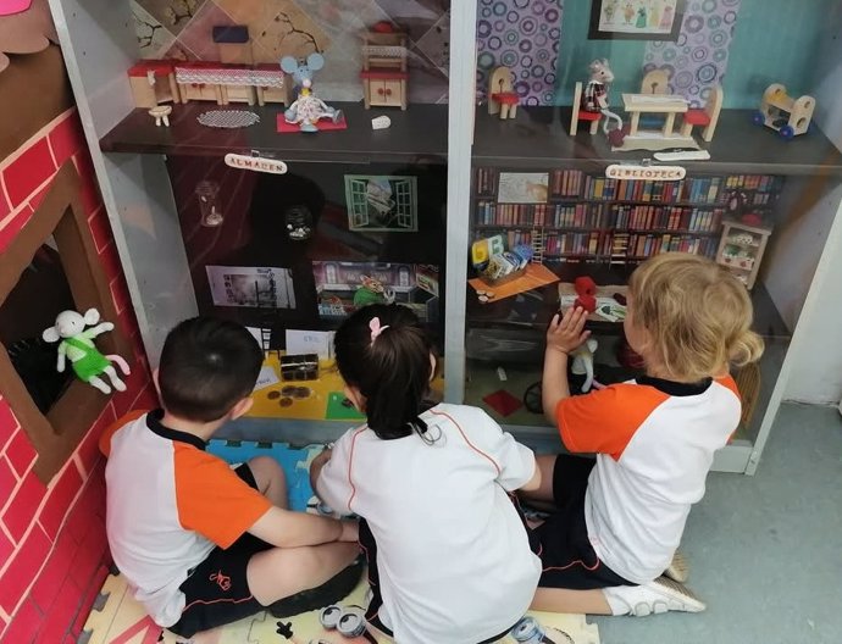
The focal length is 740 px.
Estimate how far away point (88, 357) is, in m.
1.531
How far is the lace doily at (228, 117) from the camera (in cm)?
158.1
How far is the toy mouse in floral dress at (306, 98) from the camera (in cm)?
155.1
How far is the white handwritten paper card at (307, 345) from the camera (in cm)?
200.4
